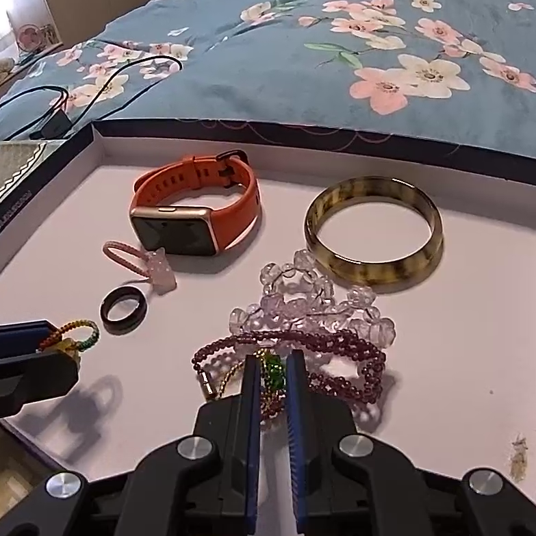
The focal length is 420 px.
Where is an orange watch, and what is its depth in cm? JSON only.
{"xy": [180, 230], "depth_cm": 18.7}
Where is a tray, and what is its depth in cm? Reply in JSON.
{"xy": [495, 353], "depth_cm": 13.7}
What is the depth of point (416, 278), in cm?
16.7
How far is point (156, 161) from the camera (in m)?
0.26
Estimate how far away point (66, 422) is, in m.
0.15
